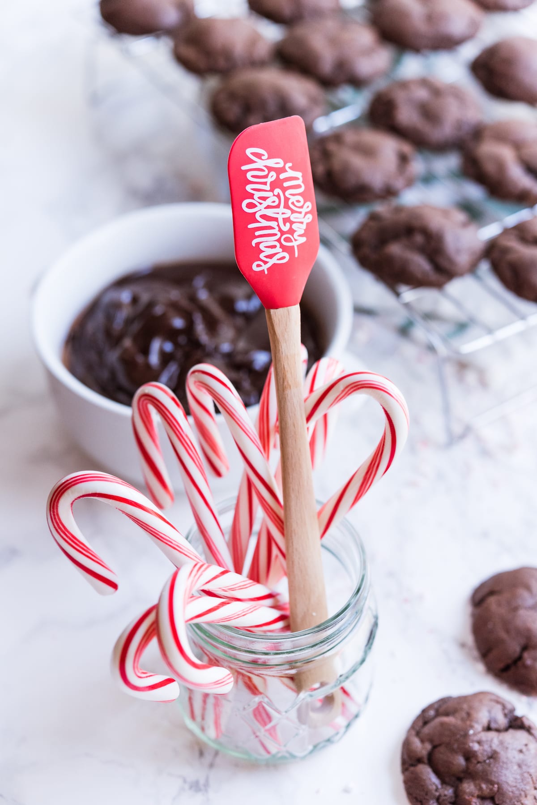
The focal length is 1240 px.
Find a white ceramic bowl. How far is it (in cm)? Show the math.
Pixel: (131, 256)
Opposite edges: (49, 377), (322, 246)
Apparent size = sqrt((322 - 49)^2 + (377 - 246)^2) = 303 px
Actual size: about 13.3 cm
Distance from the camera = focal length * actual size / apparent size = 1240 * 13.3 / 303 = 54.4 cm
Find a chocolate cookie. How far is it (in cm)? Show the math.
Pixel: (418, 245)
Opposite edges: (352, 243), (482, 246)
Apparent size = sqrt((482 - 352)^2 + (246 - 243)^2) = 130 px
Actual size: about 6.1 cm
Distance from the camera = focal length * actual size / apparent size = 1240 * 6.1 / 130 = 58.2 cm
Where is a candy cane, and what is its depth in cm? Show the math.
Pixel: (241, 434)
Opposite edges: (196, 367), (283, 554)
Apparent size = sqrt((283 - 196)^2 + (554 - 367)^2) = 206 px
Actual size: about 6.8 cm
Distance from the camera = focal length * actual size / apparent size = 1240 * 6.8 / 206 = 40.9 cm
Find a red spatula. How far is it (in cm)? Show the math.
Pixel: (280, 294)
Opposite edges: (268, 125), (312, 684)
Apparent size = sqrt((312 - 268)^2 + (684 - 125)^2) = 561 px
Actual size: about 17.0 cm
Distance from the camera = focal length * actual size / apparent size = 1240 * 17.0 / 561 = 37.6 cm
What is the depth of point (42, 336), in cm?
51.7
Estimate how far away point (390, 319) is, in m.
0.617
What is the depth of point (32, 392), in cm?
58.2
